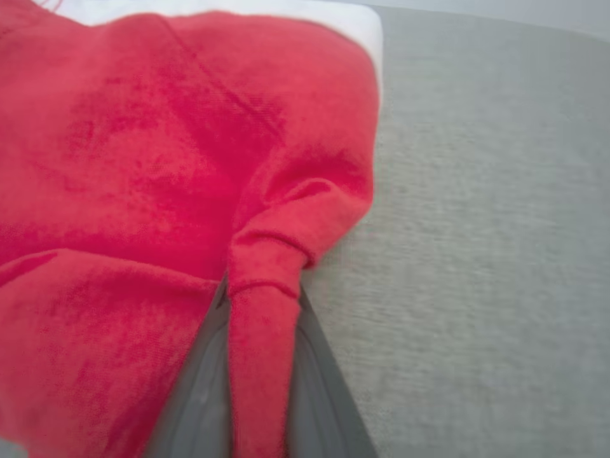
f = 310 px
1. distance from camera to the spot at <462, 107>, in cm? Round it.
About 15 centimeters
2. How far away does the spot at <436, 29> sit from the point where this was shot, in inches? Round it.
About 7 inches
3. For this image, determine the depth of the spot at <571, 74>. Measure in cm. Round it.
About 18 centimeters
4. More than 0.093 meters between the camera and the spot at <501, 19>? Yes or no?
Yes
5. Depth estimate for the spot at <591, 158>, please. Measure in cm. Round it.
About 14 centimeters
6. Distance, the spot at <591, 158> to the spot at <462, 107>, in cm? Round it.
About 6 centimeters
